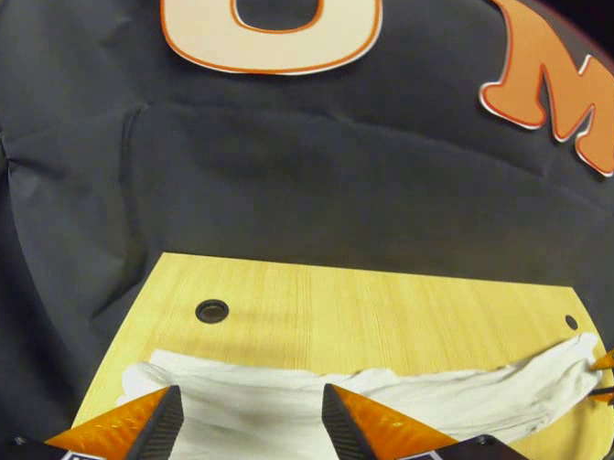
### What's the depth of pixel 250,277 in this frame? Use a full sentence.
The distance between the lens and pixel 250,277 is 520mm.

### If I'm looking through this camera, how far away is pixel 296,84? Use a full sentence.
The depth of pixel 296,84 is 340mm.

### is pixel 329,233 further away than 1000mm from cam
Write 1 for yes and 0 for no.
0

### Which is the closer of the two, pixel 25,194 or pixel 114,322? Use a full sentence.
Between pixel 25,194 and pixel 114,322, the one more in the foreground is pixel 25,194.

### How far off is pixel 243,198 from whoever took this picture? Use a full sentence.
Seen from the camera, pixel 243,198 lies at a depth of 458mm.

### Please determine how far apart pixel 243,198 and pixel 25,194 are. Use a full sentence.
Pixel 25,194 lies at a distance from pixel 243,198 of about 380mm.

